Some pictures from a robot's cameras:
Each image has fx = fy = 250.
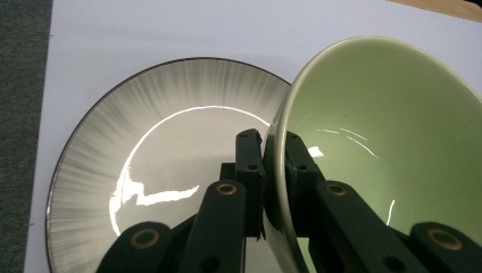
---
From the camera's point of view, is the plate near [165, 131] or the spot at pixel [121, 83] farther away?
Farther: the plate near [165, 131]

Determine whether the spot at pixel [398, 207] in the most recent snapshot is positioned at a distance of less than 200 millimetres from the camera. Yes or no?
yes

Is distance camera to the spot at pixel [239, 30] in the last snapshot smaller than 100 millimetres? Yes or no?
no

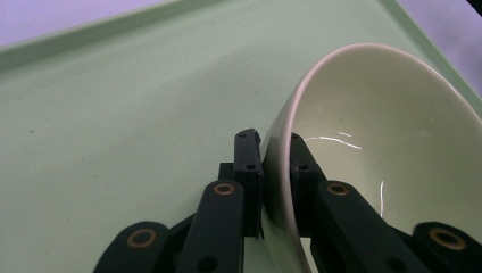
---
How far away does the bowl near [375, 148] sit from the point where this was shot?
Roughly 142 millimetres from the viewpoint.

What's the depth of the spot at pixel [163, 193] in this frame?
Depth: 118 millimetres.

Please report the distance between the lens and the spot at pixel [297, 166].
That's 74 millimetres.

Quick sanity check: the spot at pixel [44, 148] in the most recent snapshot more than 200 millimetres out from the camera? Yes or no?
no

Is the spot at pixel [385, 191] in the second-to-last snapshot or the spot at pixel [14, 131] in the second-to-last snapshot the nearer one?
The spot at pixel [385, 191] in the second-to-last snapshot, it seems.

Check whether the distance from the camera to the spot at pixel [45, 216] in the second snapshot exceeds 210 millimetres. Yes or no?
no

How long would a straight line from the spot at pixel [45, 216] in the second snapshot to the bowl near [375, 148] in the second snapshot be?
Looks like 165 millimetres.

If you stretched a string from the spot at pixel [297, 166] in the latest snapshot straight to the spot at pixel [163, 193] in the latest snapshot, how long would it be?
approx 72 millimetres

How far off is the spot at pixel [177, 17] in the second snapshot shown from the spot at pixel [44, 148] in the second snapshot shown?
105 millimetres

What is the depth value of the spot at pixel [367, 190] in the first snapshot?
Roughly 145 millimetres from the viewpoint.

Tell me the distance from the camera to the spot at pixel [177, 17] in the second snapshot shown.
155 millimetres or so.

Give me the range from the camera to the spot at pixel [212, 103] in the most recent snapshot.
Approximately 145 millimetres.

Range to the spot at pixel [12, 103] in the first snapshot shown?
It's roughly 659 millimetres from the lens.

